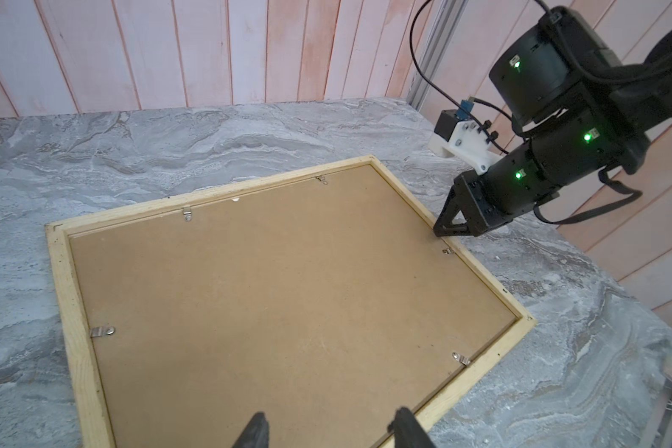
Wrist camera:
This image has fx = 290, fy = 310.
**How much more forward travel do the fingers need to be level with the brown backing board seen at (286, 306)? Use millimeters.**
Estimated 187 millimeters.

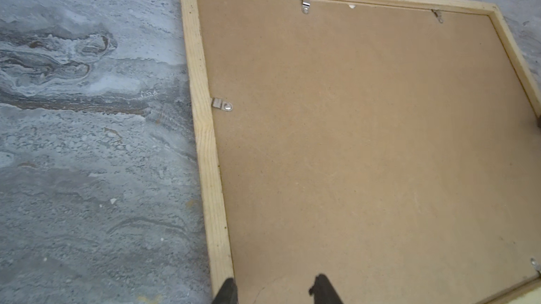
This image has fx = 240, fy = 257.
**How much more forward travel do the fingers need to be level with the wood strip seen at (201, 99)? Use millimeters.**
Estimated 120 millimeters.

